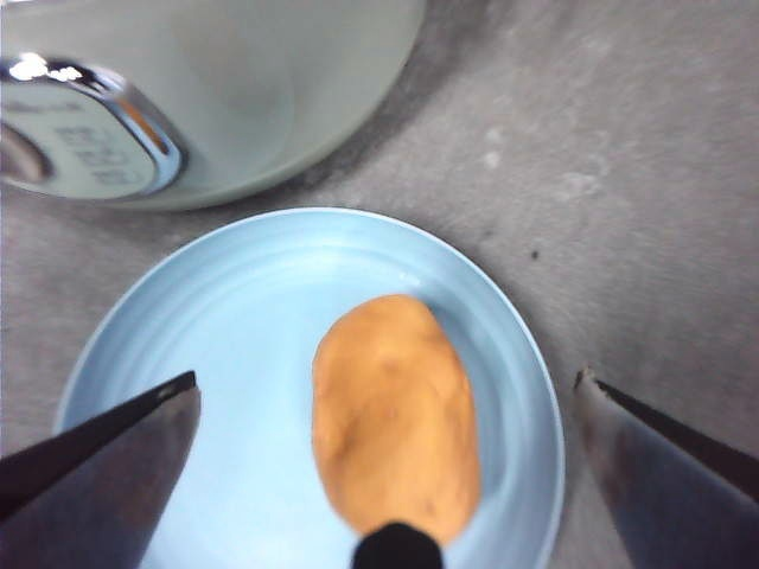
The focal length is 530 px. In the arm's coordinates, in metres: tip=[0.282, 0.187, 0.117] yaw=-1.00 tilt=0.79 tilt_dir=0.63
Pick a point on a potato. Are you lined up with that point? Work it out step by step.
Potato: at (396, 416)
Spot straight below the gripper: (394, 417)
Gap right in the picture: about 0.000 m
Gap up in the picture: about 0.000 m
Picture right, in the arm's axes = (cos(yaw), sin(yaw)) = (cos(-1.00), sin(-1.00)) = (0.540, -0.841)
Picture up, in the arm's axes = (-sin(yaw), cos(yaw)) = (0.841, 0.540)
Move = gap right * picture right + gap up * picture up = 0.000 * (0.540, -0.841) + 0.000 * (0.841, 0.540) = (0.000, 0.000) m
Target = tip + move = (0.282, 0.187) + (0.000, 0.000) = (0.282, 0.187) m
Length of the move = sqrt(0.000^2 + 0.000^2) = 0.000 m
Lined up (within 0.02 m)? 0.000 < 0.02, so yes
